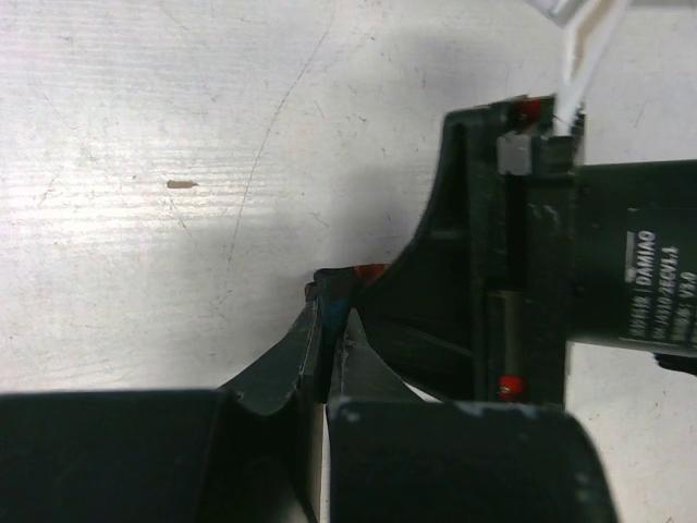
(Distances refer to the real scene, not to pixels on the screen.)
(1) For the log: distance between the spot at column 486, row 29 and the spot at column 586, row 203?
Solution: 15.3 cm
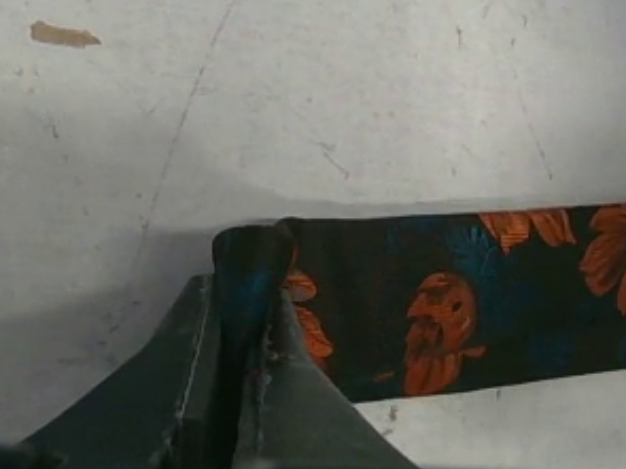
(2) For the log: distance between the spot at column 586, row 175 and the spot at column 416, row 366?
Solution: 7.7 cm
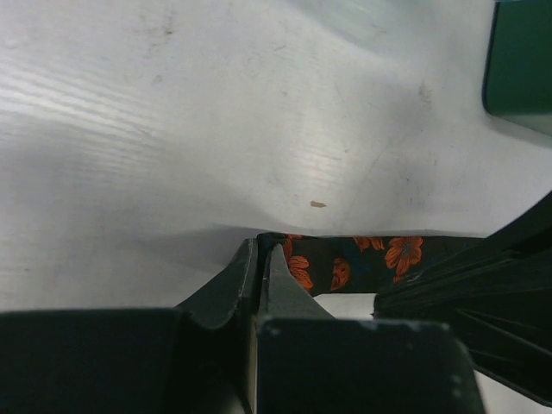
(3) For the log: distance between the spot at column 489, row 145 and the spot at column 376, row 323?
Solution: 35.8 cm
